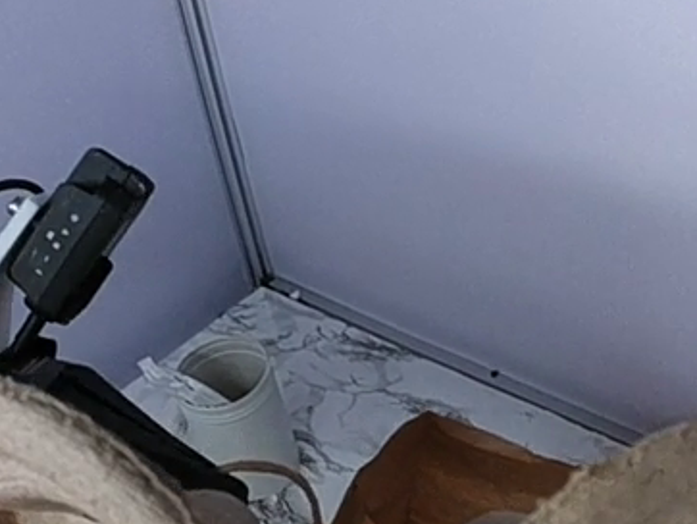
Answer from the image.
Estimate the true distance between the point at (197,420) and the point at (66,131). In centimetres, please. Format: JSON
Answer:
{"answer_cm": 41.1}
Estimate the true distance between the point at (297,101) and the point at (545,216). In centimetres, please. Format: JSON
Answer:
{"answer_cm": 35.5}
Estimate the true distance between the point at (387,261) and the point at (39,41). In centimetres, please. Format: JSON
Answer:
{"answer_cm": 52.6}
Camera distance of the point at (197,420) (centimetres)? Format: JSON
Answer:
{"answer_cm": 63.7}
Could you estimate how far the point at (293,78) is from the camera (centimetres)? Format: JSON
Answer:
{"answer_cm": 81.7}
